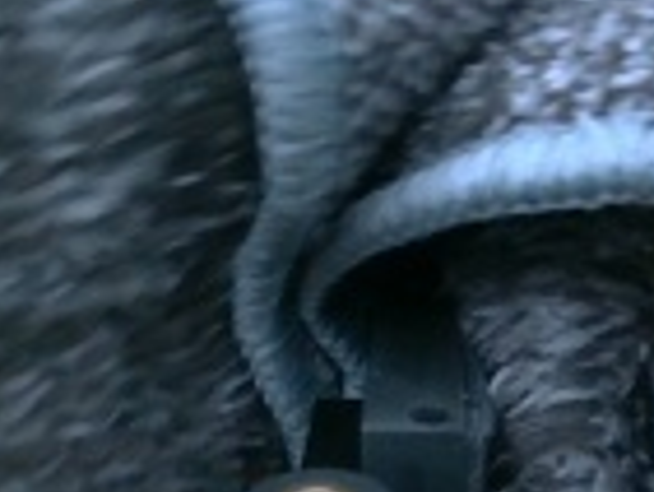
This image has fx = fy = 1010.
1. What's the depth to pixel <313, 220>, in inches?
3.4in.
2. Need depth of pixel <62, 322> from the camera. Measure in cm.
8.9cm.
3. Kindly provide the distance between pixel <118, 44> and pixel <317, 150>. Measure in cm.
1.7cm.
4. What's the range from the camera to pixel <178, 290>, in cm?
9.0cm.
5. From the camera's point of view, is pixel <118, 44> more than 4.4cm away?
Yep.
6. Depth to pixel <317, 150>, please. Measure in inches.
3.2in.
